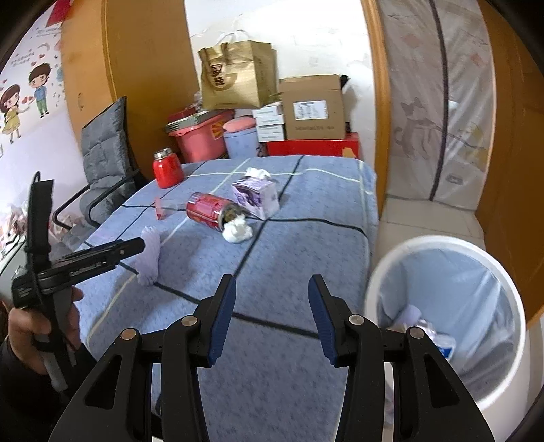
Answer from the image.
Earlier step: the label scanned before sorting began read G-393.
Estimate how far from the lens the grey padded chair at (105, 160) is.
57.4 cm, roughly.
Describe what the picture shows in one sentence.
A dark table holds a gold bag, a cardboard box, tubs and small packages, with a chair and a black gripper on the left, a white bin on the right and more black gripper fingers in front.
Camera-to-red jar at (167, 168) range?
The camera is 50.8 cm from the red jar at (167, 168).
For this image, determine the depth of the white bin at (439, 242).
22.2 cm from the camera.
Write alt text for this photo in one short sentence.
Black robot grippers by a dark table with scattered items and a round white bin alongside.
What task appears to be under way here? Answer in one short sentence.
A robot seems to be clearing items off a table, possibly into a round bin.
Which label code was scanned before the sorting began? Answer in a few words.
G-393
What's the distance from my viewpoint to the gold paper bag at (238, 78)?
Close to 67.2 cm.
